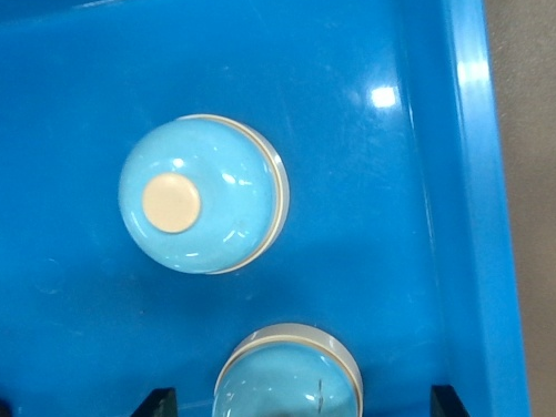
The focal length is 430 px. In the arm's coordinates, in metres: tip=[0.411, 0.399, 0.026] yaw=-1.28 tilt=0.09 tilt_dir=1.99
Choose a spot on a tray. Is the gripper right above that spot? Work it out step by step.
Tray: at (357, 69)
Spot straight below the gripper: (303, 394)
Gap right in the picture ≈ 0.022 m
Gap up in the picture ≈ 0.125 m
Picture right, in the arm's axes = (cos(yaw), sin(yaw)) = (cos(-1.28), sin(-1.28)) = (0.287, -0.958)
Picture up, in the arm's axes = (-sin(yaw), cos(yaw)) = (0.958, 0.287)
Move = gap right × picture right + gap up × picture up = 0.022 × (0.287, -0.958) + 0.125 × (0.958, 0.287) = (0.126, 0.015) m
New position = tip + move = (0.411, 0.399) + (0.126, 0.015) = (0.537, 0.414) m
Distance to move = √(0.126² + 0.015²) = 0.127 m
Lined up (within 0.02 m)? 0.127 ≥ 0.02, so no
